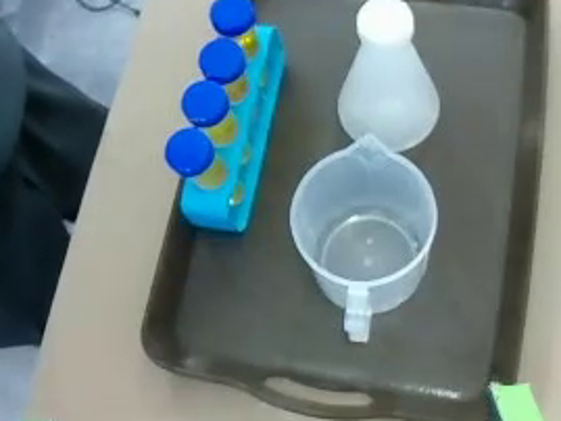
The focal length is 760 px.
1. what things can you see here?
a tray, a jug, a conical flask, and capped tubes in a rack
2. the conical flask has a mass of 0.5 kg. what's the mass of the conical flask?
0.5 kg
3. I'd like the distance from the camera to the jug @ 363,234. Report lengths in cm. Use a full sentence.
The jug @ 363,234 appears at a camera distance of 60.7 cm.
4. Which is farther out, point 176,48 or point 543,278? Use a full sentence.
Looking at point 176,48 and point 543,278, the one further back is point 176,48.
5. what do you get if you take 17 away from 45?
45 minus 17 is 28.
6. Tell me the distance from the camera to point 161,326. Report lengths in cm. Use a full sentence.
The scene depth at point 161,326 is 59.2 cm.
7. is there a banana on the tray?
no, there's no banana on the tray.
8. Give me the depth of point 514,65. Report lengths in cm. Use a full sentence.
From where the picture was taken, point 514,65 is about 63.8 cm away.
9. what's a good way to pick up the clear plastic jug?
grip it by its handle
